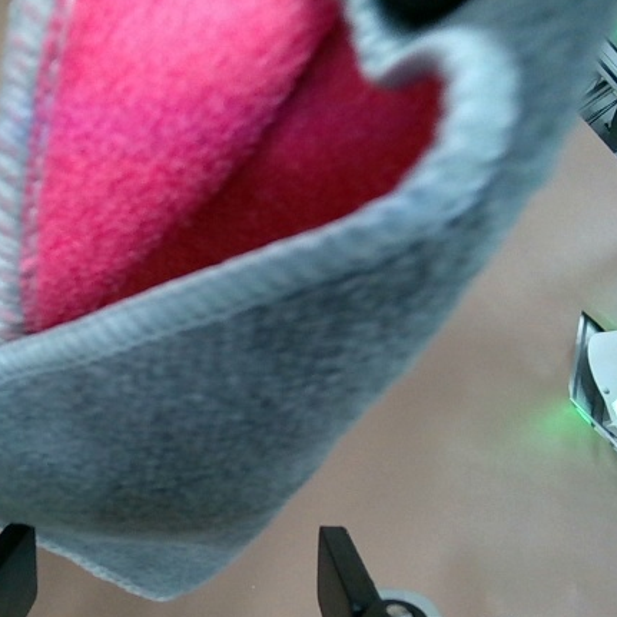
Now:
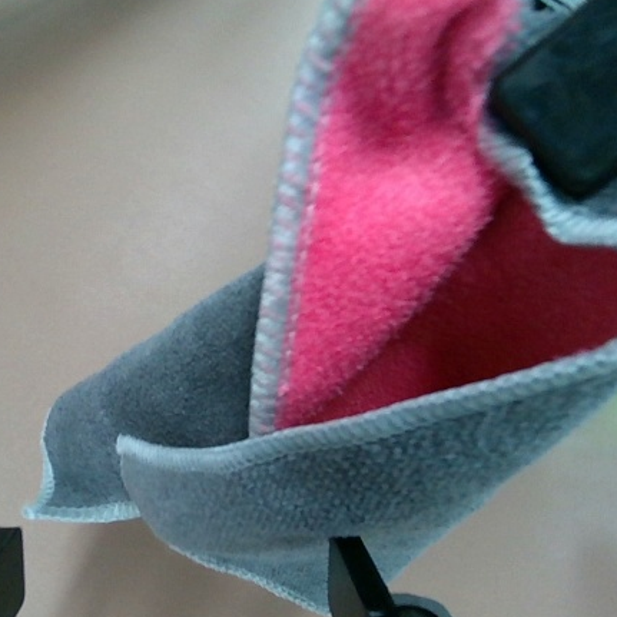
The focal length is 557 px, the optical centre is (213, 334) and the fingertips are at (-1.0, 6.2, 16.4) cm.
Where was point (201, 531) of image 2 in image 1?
out of view
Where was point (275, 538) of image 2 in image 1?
[34, 501]
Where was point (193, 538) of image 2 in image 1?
out of view
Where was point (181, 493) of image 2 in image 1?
out of view
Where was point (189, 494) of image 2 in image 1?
out of view
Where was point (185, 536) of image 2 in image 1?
out of view
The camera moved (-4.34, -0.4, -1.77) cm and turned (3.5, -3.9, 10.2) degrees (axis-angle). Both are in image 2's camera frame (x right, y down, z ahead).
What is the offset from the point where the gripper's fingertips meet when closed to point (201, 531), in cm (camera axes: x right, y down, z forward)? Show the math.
Match in image 1: out of view, so can't triangulate
Depth by eye ≈ 15.6 cm
Right of the camera = (x − centre x) × depth / focal length = (201 − 213) × 15.6 / 557 = -0.3 cm
Down from the camera = (y − centre y) × depth / focal length = (531 − 334) × 15.6 / 557 = 5.5 cm
Offset = (right, down, depth) − fingertips = (-0.3, 5.5, 15.6) − (-1.0, 6.2, 16.4) = (0.7, -0.7, -0.8) cm
Between the fingers? yes
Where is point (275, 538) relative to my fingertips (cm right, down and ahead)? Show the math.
Match in image 1: (34, 501)
Lens distortion: small
Without the rotation = (34, 501) rotated by (-3.5, 3.9, -10.2) degrees = (107, 561)
Parallax in x = 107 − 275 = -168 px
Pixels from centre = 107 − 213 = -106 px
Depth = (focal length × move right − pixels from centre × move ahead) / parallax = (557 × (-4.34) − (-106) × (-1.77)) / (-168) = (-2417.38 − 187.62) / (-168) = -2605 / (-168) = 15.5 cm
Right of the camera = (x − centre x) × depth / focal length = (275 − 213) × 15.5 / 557 = 1.7 cm
Down from the camera = (y − centre y) × depth / focal length = (538 − 334) × 15.5 / 557 = 5.7 cm
Offset = (right, down, depth) − fingertips = (1.7, 5.7, 15.5) − (-1.0, 6.2, 16.4) = (2.7, -0.5, -0.9) cm
Between the fingers? maybe
